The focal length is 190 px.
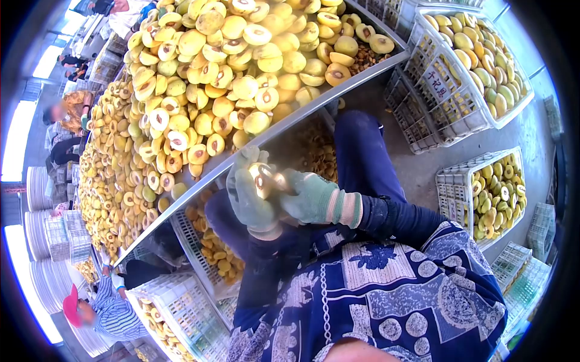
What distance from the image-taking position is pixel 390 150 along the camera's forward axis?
767mm

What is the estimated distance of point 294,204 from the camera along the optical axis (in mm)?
272

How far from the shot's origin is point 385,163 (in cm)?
36.1

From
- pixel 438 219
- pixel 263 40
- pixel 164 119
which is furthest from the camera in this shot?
pixel 164 119

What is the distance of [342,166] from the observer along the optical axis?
1.358 ft

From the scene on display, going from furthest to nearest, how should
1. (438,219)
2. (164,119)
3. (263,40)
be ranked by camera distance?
(164,119), (263,40), (438,219)

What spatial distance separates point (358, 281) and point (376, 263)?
41 millimetres

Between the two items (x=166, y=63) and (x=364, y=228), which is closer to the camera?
(x=364, y=228)

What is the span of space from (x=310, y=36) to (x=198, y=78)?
0.958 ft

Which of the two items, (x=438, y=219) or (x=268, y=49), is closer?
(x=438, y=219)

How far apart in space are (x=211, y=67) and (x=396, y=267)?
512mm

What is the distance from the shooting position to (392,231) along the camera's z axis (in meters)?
0.248

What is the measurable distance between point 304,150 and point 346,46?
391mm

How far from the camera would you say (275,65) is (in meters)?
0.368

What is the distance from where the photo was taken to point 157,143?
17.64 inches

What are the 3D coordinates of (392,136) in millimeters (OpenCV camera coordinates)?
(516, -207, 759)

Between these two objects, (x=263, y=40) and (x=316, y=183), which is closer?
(x=316, y=183)

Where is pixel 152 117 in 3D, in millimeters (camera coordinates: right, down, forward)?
(-358, -169, 390)

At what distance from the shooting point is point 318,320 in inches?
6.90

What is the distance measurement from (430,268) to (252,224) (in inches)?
10.85

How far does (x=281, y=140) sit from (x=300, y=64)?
37.4 cm

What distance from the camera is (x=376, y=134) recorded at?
0.361 m

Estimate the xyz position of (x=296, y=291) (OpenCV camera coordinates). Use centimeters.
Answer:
(1.9, 17.2, 24.6)
